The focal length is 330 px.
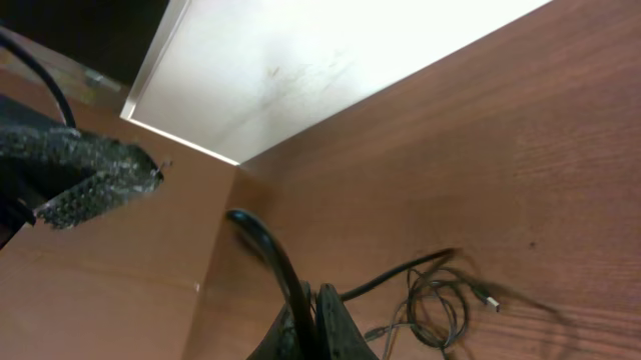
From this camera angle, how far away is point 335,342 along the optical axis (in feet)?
0.199

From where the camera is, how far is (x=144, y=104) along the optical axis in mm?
870

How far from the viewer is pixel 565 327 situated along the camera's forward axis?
0.292m

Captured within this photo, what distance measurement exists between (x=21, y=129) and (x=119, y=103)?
100.3cm

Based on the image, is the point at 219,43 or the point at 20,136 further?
the point at 219,43

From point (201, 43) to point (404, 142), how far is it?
0.426m

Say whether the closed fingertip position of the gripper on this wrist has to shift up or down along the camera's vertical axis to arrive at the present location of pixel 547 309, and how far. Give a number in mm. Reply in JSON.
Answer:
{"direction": "down", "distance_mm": 89}

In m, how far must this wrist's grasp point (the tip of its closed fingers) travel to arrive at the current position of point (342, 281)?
0.463

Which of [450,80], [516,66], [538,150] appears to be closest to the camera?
[538,150]

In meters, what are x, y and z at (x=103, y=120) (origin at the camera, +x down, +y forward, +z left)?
(-0.169, 0.918, 0.609)

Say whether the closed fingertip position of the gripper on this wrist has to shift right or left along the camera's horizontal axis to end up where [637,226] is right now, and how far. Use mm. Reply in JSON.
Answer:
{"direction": "right", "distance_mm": 278}

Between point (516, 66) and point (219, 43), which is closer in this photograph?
point (516, 66)

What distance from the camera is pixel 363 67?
0.606 meters

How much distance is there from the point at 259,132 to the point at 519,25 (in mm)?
637

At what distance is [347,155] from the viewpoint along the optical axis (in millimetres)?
656

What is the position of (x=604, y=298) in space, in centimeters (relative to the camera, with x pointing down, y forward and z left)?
(10.3, 28.0, -24.9)

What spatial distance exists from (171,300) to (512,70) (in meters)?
0.976

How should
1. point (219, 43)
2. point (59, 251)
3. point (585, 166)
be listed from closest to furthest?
point (585, 166)
point (219, 43)
point (59, 251)

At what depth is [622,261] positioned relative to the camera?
0.280 meters

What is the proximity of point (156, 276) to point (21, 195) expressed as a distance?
900 millimetres

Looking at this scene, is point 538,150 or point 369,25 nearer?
point 538,150

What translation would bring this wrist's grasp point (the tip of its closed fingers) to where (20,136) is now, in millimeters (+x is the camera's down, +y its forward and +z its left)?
(-49, 10, 97)

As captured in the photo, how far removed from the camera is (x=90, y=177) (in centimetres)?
12.0

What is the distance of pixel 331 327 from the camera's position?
0.217 ft

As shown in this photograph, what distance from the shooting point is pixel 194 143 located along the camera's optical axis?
103.8 centimetres

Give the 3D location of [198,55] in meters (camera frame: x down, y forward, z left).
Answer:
(-0.251, 0.654, 0.240)

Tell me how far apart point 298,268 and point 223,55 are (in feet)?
1.467
